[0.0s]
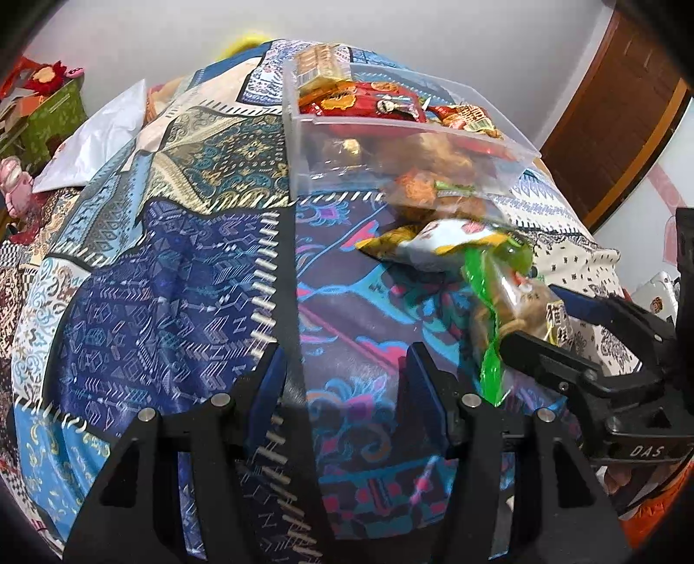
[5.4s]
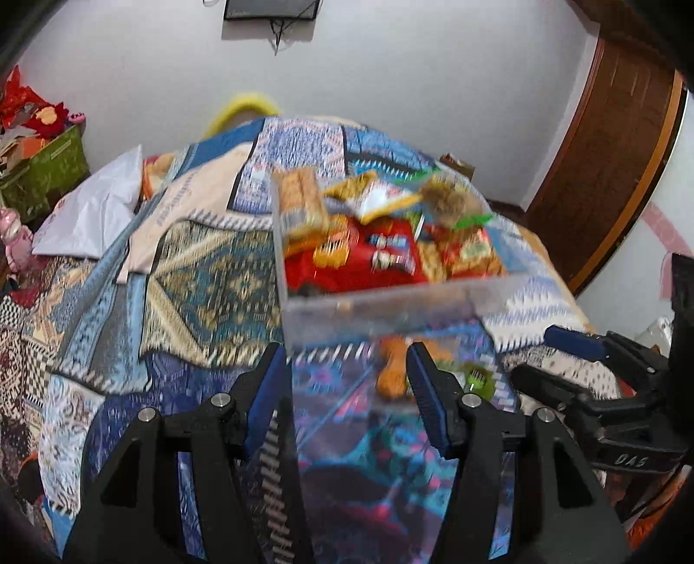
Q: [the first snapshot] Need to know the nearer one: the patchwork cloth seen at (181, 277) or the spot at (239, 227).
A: The patchwork cloth seen at (181, 277) is the nearer one.
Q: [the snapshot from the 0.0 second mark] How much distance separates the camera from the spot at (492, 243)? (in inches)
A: 5.0in, roughly.
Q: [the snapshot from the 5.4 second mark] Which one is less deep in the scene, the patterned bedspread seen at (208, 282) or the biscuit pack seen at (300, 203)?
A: The biscuit pack is the nearer one.
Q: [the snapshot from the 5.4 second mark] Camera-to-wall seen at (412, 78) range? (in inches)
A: It's 40.8in away.
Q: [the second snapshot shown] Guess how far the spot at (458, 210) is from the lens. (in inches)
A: Approximately 9.6in.
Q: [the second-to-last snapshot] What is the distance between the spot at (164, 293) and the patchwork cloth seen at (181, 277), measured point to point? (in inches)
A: About 0.7in apart.
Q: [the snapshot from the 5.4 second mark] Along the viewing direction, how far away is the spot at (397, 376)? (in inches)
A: It's about 6.7in away.
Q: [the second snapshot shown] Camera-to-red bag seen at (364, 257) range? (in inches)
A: About 8.1in from the camera.
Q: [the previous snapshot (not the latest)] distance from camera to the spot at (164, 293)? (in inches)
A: About 5.0in.
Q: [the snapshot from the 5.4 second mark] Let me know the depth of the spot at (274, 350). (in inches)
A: Looks like 4.2in.
